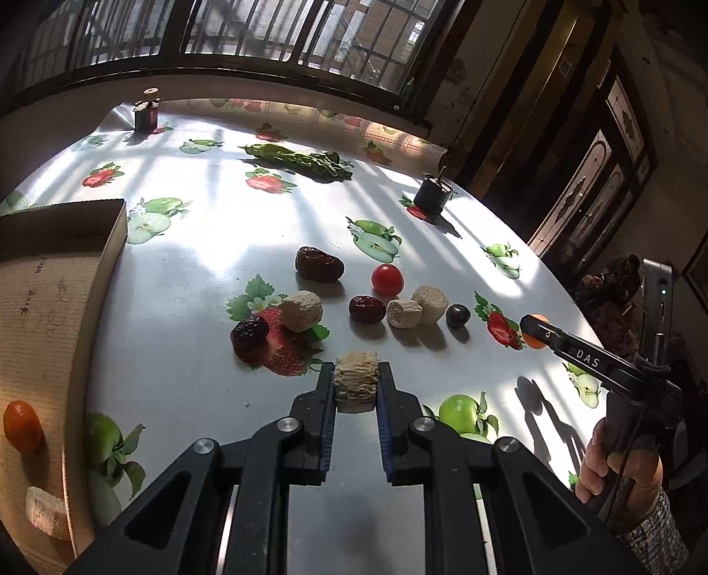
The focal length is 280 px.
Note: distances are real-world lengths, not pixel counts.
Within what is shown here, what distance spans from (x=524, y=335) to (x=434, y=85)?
1.40 metres

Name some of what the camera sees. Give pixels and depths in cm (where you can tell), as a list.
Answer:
- table (198, 377): 14.9 cm
- tan ridged chunk (355, 387): 10.5 cm
- dark date (250, 332): 17.2 cm
- cardboard box (49, 309)

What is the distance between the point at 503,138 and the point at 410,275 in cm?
130.4

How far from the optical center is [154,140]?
0.37m

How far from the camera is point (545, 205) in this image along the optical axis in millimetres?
1985

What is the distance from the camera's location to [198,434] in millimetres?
124

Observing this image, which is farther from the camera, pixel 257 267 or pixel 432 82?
pixel 432 82

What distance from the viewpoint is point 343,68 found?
3.485ft

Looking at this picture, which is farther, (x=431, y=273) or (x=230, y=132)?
(x=230, y=132)

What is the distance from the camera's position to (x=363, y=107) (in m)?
1.12

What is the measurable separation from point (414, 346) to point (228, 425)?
163mm

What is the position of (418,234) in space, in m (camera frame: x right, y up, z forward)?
(0.095, 0.080, 0.401)

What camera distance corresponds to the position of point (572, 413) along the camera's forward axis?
238mm

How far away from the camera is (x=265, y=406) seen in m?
0.15

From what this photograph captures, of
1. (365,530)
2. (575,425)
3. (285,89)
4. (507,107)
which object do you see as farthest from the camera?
(507,107)

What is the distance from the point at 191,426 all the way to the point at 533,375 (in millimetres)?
333

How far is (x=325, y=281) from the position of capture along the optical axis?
25.1 cm

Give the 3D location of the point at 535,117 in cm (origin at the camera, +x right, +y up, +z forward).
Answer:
(89.9, 85.6, 97.2)
